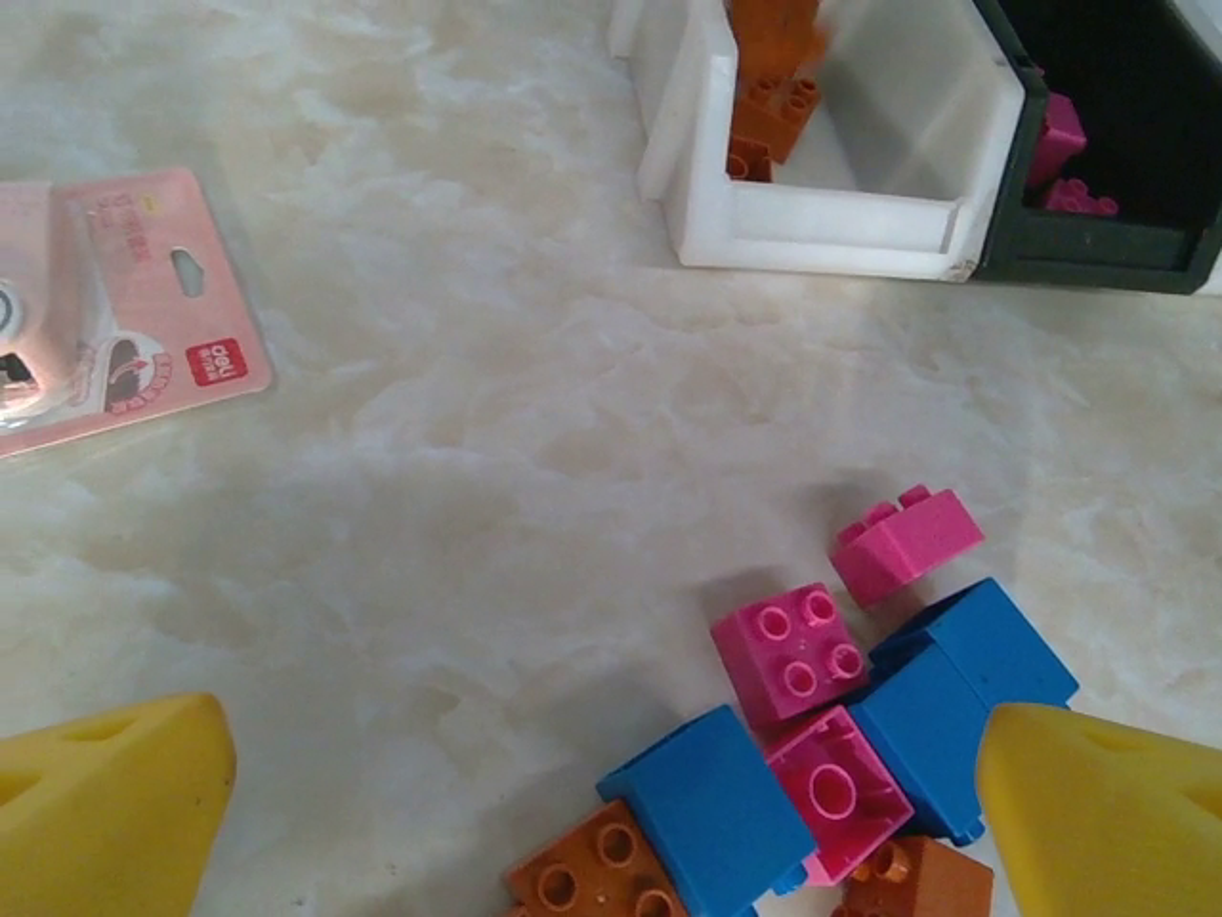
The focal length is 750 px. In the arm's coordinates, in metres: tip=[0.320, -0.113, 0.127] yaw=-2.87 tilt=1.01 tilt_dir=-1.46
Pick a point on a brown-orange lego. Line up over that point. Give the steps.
Brown-orange lego: pixel (600, 870)
Going straight down, the gripper lands at: (484, 821)
Gap right in the image ≈ 0.025 m
Gap up in the image ≈ -0.011 m
Image right, in the arm's axes = (cos(yaw), sin(yaw)) = (cos(-2.87), sin(-2.87)) = (-0.963, -0.268)
Image up, in the arm's axes = (-sin(yaw), cos(yaw)) = (0.268, -0.963)
Move = gap right · image right + gap up · image up = 0.025 · (-0.963, -0.268) + (-0.011) · (0.268, -0.963) = (-0.027, 0.004) m
Target = tip + move = (0.320, -0.113) + (-0.027, 0.004) = (0.293, -0.109) m
Distance to move = √((-0.027)² + 0.004²) = 0.027 m
Lined up before moving (within 0.02 m)? 0.027 ≥ 0.02, so no
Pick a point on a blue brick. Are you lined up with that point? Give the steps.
Blue brick: pixel (715, 812)
Going straight down, the gripper lands at: (484, 821)
Gap right in the image ≈ 0.049 m
Gap up in the image ≈ 0.001 m
Image right, in the arm's axes = (cos(yaw), sin(yaw)) = (cos(-2.87), sin(-2.87)) = (-0.963, -0.268)
Image up, in the arm's axes = (-sin(yaw), cos(yaw)) = (0.268, -0.963)
Move = gap right · image right + gap up · image up = 0.049 · (-0.963, -0.268) + 0.001 · (0.268, -0.963) = (-0.047, -0.014) m
Target = tip + move = (0.320, -0.113) + (-0.047, -0.014) = (0.273, -0.127) m
Distance to move = √((-0.047)² + (-0.014)²) = 0.049 m
Lined up (within 0.02 m)? 0.049 ≥ 0.02, so no
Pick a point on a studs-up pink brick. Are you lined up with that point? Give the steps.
Studs-up pink brick: pixel (791, 658)
Going straight down, the gripper lands at: (484, 821)
Gap right in the image ≈ 0.078 m
Gap up in the image ≈ 0.042 m
Image right, in the arm's axes = (cos(yaw), sin(yaw)) = (cos(-2.87), sin(-2.87)) = (-0.963, -0.268)
Image up, in the arm's axes = (-sin(yaw), cos(yaw)) = (0.268, -0.963)
Move = gap right · image right + gap up · image up = 0.078 · (-0.963, -0.268) + 0.042 · (0.268, -0.963) = (-0.064, -0.061) m
Target = tip + move = (0.320, -0.113) + (-0.064, -0.061) = (0.256, -0.174) m
Distance to move = √((-0.064)² + (-0.061)²) = 0.088 m
Lined up (within 0.02 m)? 0.088 ≥ 0.02, so no
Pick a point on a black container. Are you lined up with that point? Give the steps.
Black container: pixel (1138, 75)
Going straight down, the gripper lands at: (484, 821)
Gap right in the image ≈ 0.261 m
Gap up in the image ≈ 0.309 m
Image right, in the arm's axes = (cos(yaw), sin(yaw)) = (cos(-2.87), sin(-2.87)) = (-0.963, -0.268)
Image up, in the arm's axes = (-sin(yaw), cos(yaw)) = (0.268, -0.963)
Move = gap right · image right + gap up · image up = 0.261 · (-0.963, -0.268) + 0.309 · (0.268, -0.963) = (-0.169, -0.368) m
Target = tip + move = (0.320, -0.113) + (-0.169, -0.368) = (0.151, -0.481) m
Distance to move = √((-0.169)² + (-0.368)²) = 0.405 m
Lined up (within 0.02 m)? 0.405 ≥ 0.02, so no
